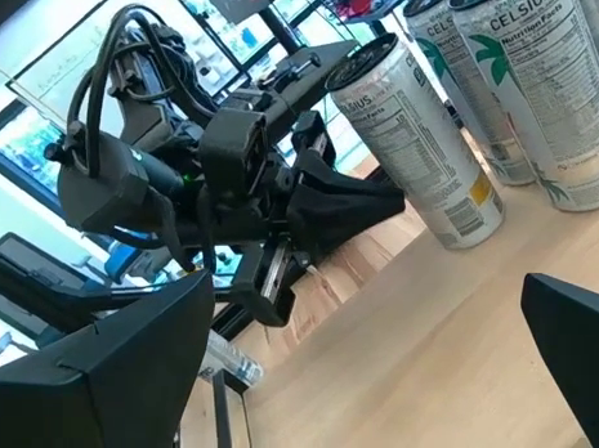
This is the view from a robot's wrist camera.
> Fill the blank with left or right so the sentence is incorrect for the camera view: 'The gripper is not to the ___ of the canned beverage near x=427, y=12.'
left
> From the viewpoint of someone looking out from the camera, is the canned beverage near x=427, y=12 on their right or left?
right
